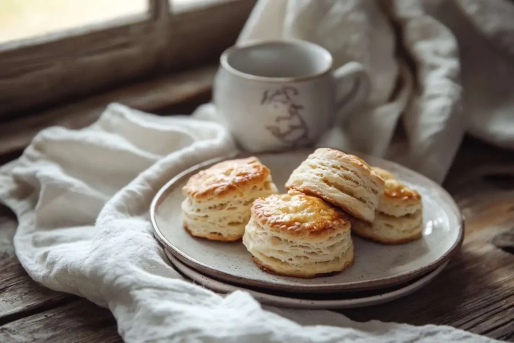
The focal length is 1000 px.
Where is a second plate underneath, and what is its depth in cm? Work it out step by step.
Position in the image: (306, 301)
Edge pixels: (172, 263), (440, 272)
Apparent size = √((440 − 172)² + (272 − 263)²) = 268 px
Physical size ≈ 17.0 cm
Distance from the camera = focal length × physical size ÷ apparent size = 1000 × 17.0 ÷ 268 = 63.4 cm
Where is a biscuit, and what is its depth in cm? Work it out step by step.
Position in the image: (298, 236)
Edge pixels: (247, 224), (352, 248)
Apparent size = √((352 − 247)² + (248 − 224)²) = 108 px
Physical size ≈ 6.9 cm
Distance from the camera = focal length × physical size ÷ apparent size = 1000 × 6.9 ÷ 108 = 63.9 cm
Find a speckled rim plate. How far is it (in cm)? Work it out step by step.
Position in the image: (366, 252)
Edge pixels: (155, 234), (461, 239)
Apparent size = √((461 − 155)² + (239 − 234)²) = 306 px
Physical size ≈ 20.7 cm
Distance from the camera = focal length × physical size ÷ apparent size = 1000 × 20.7 ÷ 306 = 67.6 cm
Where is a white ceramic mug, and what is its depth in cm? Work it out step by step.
Position in the image: (284, 92)
Edge pixels: (213, 97), (369, 86)
Apparent size = √((369 − 213)² + (97 − 86)²) = 156 px
Physical size ≈ 12.3 cm
Distance from the camera = focal length × physical size ÷ apparent size = 1000 × 12.3 ÷ 156 = 78.8 cm
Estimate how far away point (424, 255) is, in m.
0.673
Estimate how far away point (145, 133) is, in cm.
80.7
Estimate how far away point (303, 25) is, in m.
0.847
